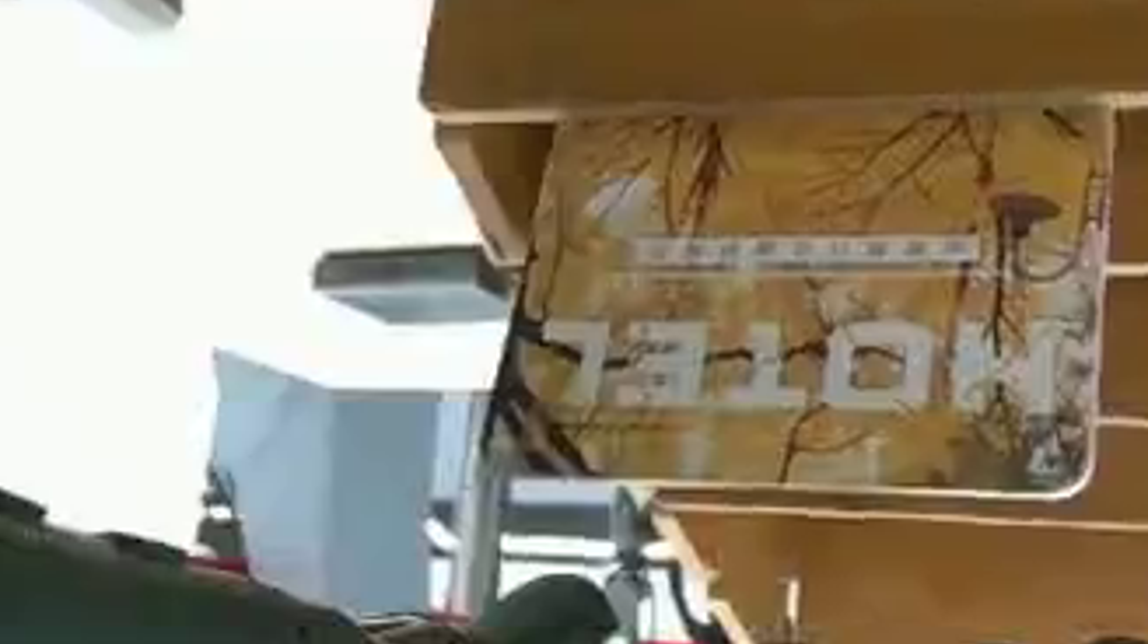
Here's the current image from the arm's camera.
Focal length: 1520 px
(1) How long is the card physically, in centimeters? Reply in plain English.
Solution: 5.2 cm.
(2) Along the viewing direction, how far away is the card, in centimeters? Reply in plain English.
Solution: I'd estimate 13.2 cm.
